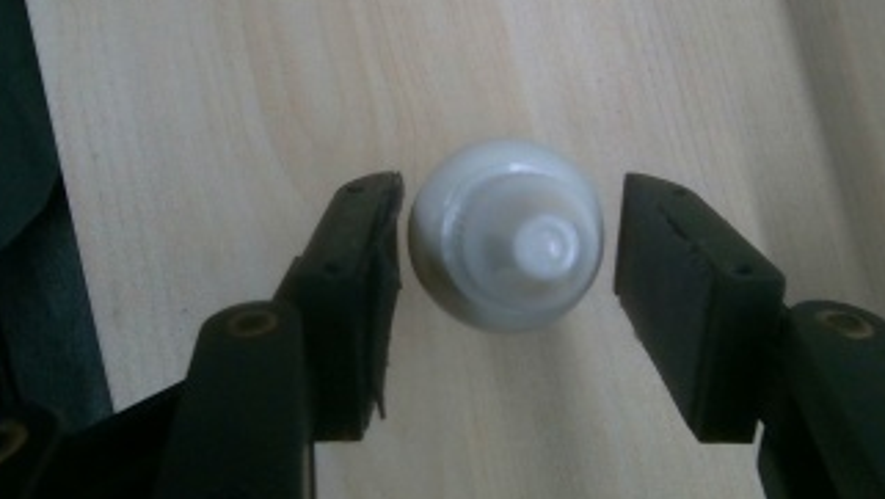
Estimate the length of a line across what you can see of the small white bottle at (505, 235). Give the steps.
Actual size ~ 2.8 cm
Endpoints: (505, 141), (505, 329)
Size in pixels = 329 - 141 = 188 px
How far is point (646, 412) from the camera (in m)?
0.142
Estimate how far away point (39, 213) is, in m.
0.213
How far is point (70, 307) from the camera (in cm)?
21.9
